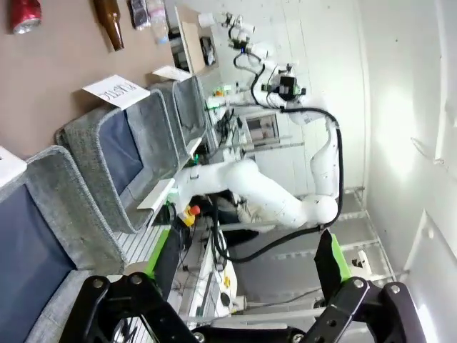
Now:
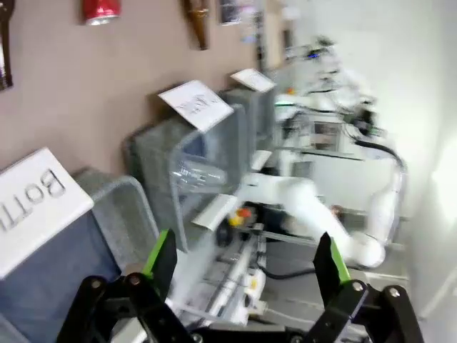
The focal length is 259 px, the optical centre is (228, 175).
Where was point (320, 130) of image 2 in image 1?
[256, 126]
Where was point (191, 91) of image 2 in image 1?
[112, 82]
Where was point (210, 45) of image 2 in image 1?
[123, 44]
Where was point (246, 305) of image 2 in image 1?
[226, 303]
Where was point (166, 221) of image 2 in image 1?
[106, 201]
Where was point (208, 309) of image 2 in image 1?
[186, 312]
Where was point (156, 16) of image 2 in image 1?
[71, 23]
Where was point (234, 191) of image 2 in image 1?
[173, 175]
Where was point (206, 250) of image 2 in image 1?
hidden
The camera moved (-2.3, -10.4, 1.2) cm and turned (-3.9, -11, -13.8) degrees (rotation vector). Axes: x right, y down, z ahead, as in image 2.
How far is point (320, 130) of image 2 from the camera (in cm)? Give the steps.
In image 1: (256, 126)
Lens distortion: too large to triangulate
Depth by eye ≈ 284.1 cm
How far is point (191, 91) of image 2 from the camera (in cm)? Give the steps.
In image 1: (112, 82)
Lens distortion: too large to triangulate
Depth by eye ≈ 48.3 cm
